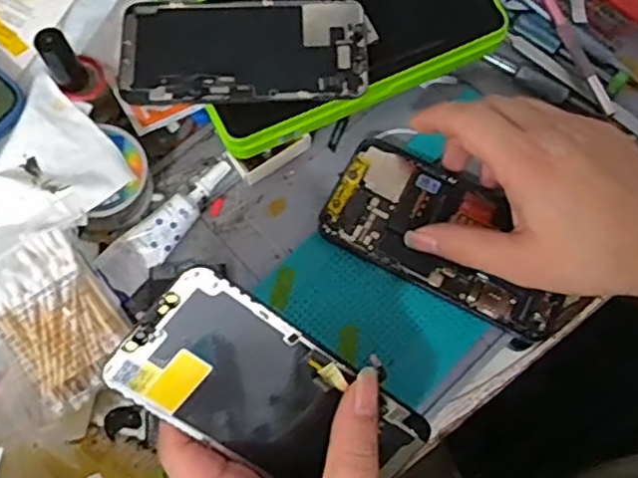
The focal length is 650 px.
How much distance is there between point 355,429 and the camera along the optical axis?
0.916 ft

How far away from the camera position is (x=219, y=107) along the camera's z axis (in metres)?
0.375

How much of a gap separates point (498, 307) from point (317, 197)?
0.125m

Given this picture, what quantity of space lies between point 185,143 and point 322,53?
100 millimetres

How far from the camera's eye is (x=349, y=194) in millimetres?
389

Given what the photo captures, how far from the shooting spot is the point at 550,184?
12.17 inches

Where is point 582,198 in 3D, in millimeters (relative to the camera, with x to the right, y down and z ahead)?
(124, -19, 303)

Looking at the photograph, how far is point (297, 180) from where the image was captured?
40.2cm

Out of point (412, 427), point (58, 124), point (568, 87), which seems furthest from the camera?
point (568, 87)

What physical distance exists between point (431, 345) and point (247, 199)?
140 millimetres

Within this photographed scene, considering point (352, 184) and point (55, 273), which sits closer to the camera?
point (55, 273)

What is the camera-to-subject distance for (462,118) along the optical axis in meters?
0.339

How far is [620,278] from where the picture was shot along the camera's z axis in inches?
12.19

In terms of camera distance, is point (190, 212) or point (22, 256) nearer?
point (22, 256)

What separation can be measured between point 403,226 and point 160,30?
186mm

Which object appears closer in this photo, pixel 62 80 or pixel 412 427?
pixel 412 427

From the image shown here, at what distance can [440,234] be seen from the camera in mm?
351

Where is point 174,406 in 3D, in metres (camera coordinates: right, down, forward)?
(-0.063, 0.073, 0.282)

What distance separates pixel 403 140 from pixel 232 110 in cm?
10.8

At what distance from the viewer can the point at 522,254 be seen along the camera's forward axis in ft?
1.060

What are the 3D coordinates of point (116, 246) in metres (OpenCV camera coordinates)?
(-0.117, 0.004, 0.374)

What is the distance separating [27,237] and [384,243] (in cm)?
19.3

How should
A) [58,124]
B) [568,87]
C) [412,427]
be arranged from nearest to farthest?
[412,427] → [58,124] → [568,87]
